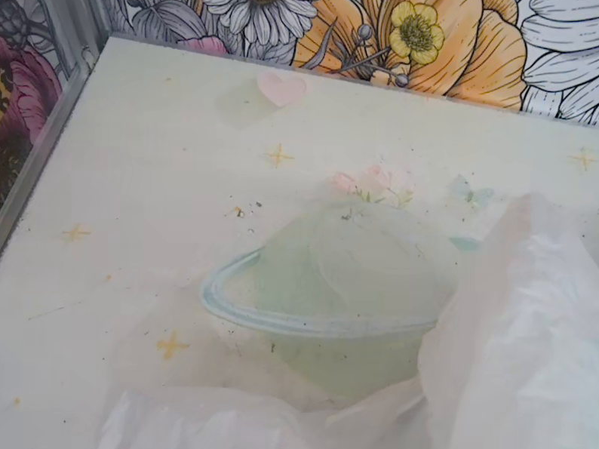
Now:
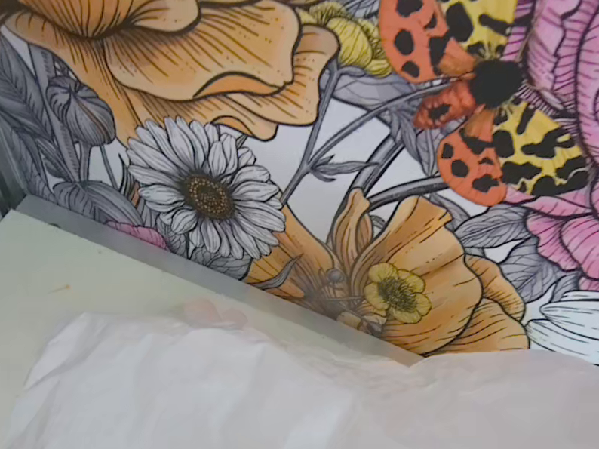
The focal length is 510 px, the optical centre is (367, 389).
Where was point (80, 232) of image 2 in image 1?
[160, 53]
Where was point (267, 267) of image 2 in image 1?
[309, 44]
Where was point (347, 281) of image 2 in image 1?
[375, 35]
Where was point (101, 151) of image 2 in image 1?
out of view
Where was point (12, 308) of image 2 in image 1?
[136, 97]
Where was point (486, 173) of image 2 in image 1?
out of view
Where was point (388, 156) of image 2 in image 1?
out of view
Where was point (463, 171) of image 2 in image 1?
out of view
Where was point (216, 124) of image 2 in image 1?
out of view
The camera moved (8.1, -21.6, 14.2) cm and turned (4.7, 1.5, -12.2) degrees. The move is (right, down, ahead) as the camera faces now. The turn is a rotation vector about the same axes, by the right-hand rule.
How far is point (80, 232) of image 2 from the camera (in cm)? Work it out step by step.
In image 1: (160, 53)
Lens distortion: small, but non-square pixels can throw off triangulation
Estimated depth ~ 43.9 cm
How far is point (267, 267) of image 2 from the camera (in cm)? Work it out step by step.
In image 1: (309, 44)
Lens distortion: small, but non-square pixels can throw off triangulation
Estimated depth ~ 44.7 cm
